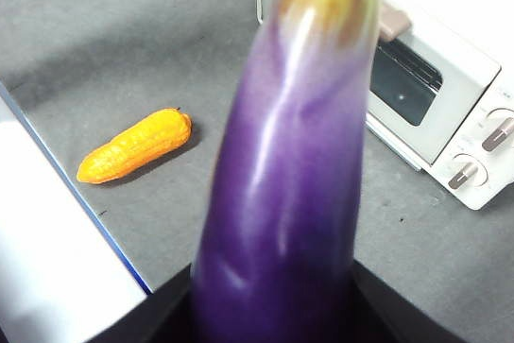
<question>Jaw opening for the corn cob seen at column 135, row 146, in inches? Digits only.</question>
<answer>1.7</answer>
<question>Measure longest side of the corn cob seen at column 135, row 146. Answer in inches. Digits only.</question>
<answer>5.6</answer>
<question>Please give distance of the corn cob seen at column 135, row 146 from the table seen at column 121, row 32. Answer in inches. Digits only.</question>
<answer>8.5</answer>
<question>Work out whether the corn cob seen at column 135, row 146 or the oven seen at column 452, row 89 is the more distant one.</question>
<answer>corn cob</answer>
